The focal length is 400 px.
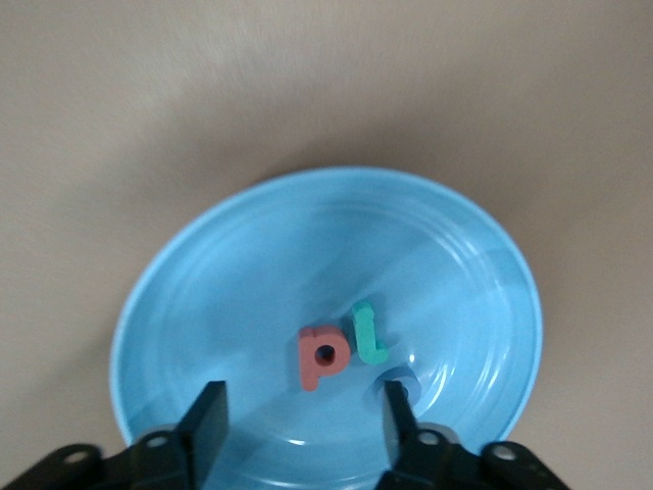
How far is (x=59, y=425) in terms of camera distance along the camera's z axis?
0.192 metres

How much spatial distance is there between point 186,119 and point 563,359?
0.239 m

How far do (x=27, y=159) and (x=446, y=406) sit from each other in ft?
0.748

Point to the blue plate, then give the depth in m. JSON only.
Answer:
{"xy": [195, 286], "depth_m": 0.170}

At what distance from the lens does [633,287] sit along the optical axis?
223 millimetres

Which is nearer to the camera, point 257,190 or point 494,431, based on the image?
point 257,190

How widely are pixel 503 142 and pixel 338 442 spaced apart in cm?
17.5

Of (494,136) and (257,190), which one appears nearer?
(257,190)

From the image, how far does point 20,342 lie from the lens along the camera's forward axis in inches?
6.96

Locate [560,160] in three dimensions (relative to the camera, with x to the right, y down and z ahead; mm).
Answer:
(113, -43, 192)

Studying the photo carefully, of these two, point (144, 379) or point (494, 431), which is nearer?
point (144, 379)

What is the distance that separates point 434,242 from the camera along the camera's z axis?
183 millimetres

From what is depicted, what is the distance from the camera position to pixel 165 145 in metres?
0.162

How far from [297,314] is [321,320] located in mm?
12

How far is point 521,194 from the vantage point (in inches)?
7.65

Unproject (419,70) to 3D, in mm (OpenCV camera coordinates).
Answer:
(39, -77, 169)

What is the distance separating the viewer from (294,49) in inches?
6.25

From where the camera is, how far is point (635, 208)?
0.208 m
